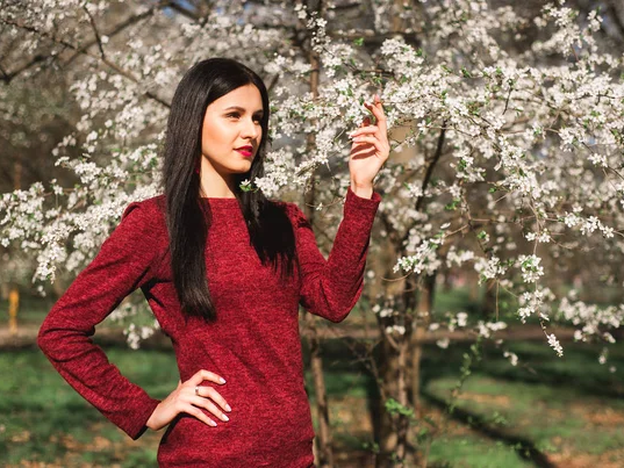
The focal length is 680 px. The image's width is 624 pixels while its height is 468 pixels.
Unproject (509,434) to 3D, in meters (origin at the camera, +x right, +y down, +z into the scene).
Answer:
(2.51, 2.56, 8.55)

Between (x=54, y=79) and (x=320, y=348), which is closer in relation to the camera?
(x=320, y=348)

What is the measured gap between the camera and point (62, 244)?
397 centimetres

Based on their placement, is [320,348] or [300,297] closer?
[300,297]

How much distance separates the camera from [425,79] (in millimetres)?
3184

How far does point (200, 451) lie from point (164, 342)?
55.2ft

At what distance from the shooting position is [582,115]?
11.7ft

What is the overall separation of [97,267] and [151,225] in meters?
0.21

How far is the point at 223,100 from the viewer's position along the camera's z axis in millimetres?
2293

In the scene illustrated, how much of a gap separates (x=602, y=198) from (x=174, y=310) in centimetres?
339

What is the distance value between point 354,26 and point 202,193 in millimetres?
5811

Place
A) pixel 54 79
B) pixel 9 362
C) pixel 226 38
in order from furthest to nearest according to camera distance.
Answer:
pixel 9 362 > pixel 54 79 > pixel 226 38

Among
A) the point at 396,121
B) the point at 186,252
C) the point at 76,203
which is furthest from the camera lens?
the point at 76,203

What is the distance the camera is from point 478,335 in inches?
184

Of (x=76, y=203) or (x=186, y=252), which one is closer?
(x=186, y=252)

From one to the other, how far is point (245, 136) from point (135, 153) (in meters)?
1.90

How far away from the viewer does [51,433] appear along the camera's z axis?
26.2 feet

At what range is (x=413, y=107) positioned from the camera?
286 centimetres

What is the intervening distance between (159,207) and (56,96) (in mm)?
13920

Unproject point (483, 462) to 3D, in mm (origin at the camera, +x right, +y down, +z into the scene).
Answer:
(1744, 2321, 6813)

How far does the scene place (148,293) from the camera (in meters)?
2.28

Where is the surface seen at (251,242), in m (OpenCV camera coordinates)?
(-0.20, 0.03, 2.27)

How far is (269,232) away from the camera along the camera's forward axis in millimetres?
2357
